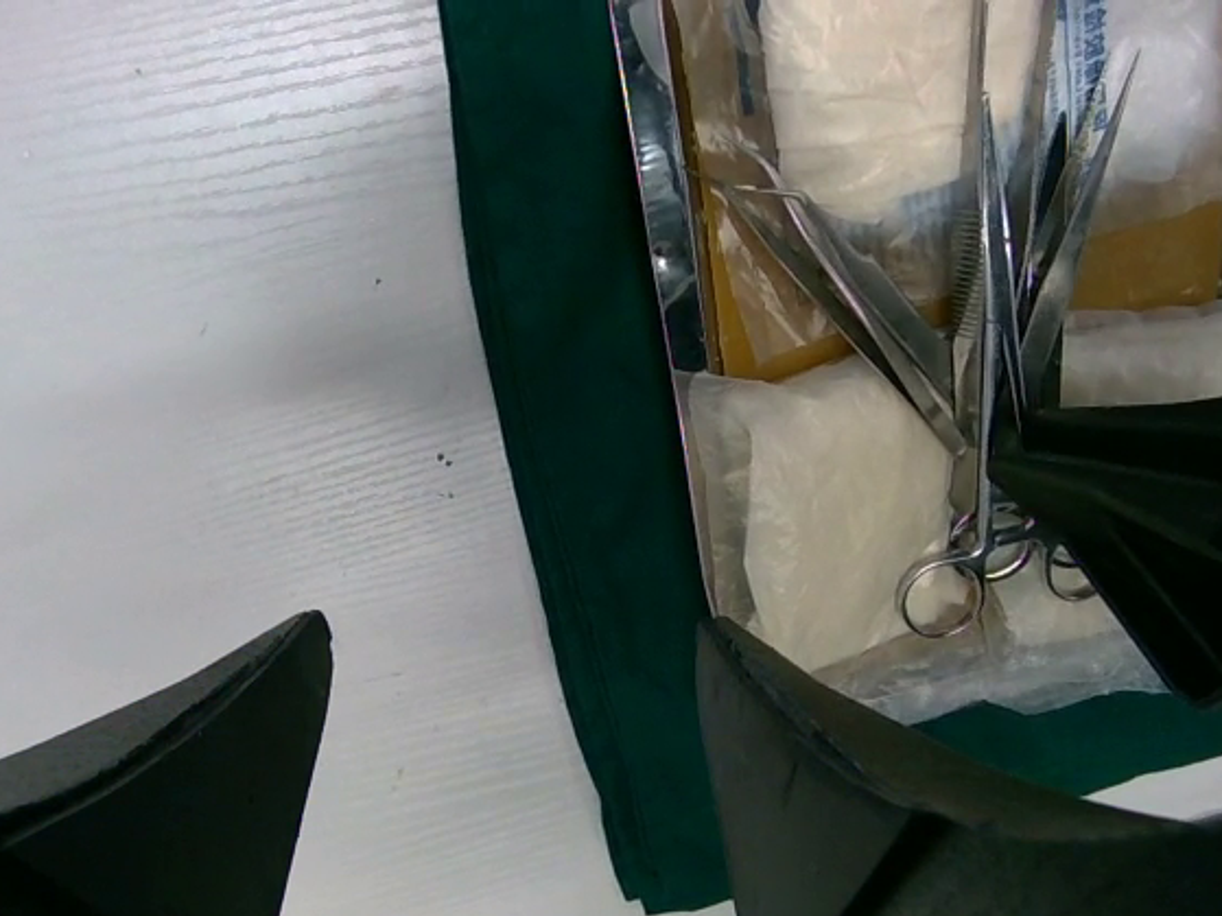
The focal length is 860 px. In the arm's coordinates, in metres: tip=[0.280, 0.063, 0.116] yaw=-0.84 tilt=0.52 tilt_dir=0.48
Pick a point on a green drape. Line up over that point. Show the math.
Green drape: at (549, 438)
Going straight down, the gripper lands at: (479, 456)
Offset right in the image ≈ 0.019 m
Offset up in the image ≈ 0.007 m
Image right, in the arm's axes = (cos(yaw), sin(yaw)) = (cos(-0.84), sin(-0.84)) = (0.667, -0.745)
Image up, in the arm's axes = (-sin(yaw), cos(yaw)) = (0.745, 0.667)
Move = offset right · image right + offset up · image up = 0.019 · (0.667, -0.745) + 0.007 · (0.745, 0.667) = (0.018, -0.009) m
Target = tip + move = (0.280, 0.063) + (0.018, -0.009) = (0.298, 0.054) m
Distance to move = √(0.018² + (-0.009)²) = 0.02012 m
Lined up before moving (within 0.02 m)? 0.02012 ≥ 0.02, so no
